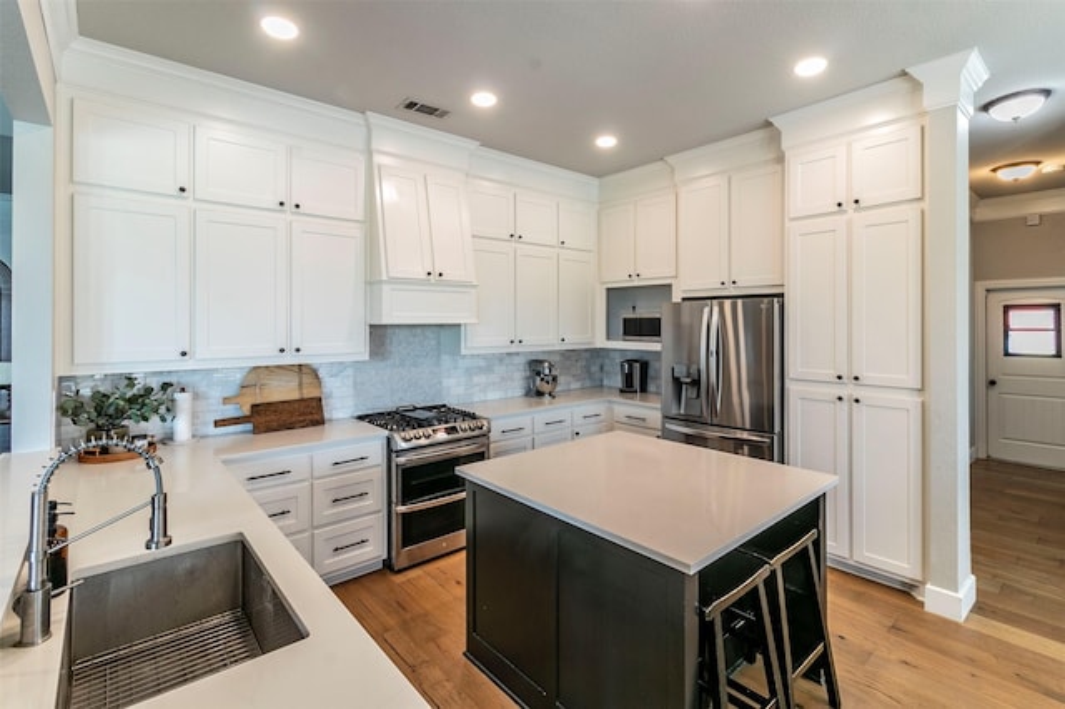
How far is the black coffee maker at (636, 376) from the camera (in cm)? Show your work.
Endpoints: (634, 358), (634, 393)
Physical size ≈ 32.2 cm
Apparent size = 393 − 358 = 35 px
Focal length ≈ 520 px
Depth = focal length × physical size / apparent size = 520 × 32.2 / 35 = 478.4 cm
